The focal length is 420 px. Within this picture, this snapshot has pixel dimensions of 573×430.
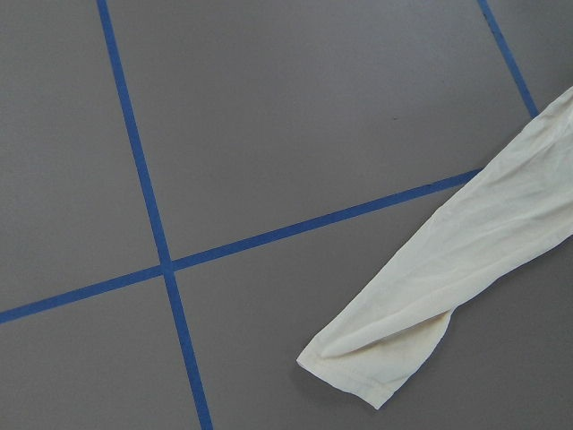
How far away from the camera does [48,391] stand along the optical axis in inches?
14.12

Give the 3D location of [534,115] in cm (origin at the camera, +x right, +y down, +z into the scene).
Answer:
(25.7, -10.6, 43.1)

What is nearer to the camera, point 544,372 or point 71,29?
point 544,372

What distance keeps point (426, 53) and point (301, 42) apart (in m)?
0.13

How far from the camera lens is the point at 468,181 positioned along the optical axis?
1.354 ft

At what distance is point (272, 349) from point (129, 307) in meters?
0.14

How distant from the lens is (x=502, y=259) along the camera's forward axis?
0.39m

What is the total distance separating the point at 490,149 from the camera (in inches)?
16.56

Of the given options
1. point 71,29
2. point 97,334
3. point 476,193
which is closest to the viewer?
point 97,334

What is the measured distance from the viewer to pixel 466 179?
413mm

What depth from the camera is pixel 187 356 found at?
0.37m

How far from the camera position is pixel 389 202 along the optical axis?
0.41 metres

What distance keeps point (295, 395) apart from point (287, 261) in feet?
0.39

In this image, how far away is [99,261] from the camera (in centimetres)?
38.4

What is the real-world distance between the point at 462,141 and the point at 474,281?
5.58 inches

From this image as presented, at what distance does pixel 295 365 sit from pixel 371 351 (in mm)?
67

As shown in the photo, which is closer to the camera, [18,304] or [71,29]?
[18,304]

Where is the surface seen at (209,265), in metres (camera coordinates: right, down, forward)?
(-0.072, 0.045, 0.387)

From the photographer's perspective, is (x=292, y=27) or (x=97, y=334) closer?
(x=97, y=334)

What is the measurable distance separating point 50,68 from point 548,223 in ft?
1.70

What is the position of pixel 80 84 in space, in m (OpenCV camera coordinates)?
(-0.210, -0.135, 0.423)

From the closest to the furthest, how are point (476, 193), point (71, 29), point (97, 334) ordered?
1. point (97, 334)
2. point (476, 193)
3. point (71, 29)

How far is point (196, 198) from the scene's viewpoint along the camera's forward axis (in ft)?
1.31
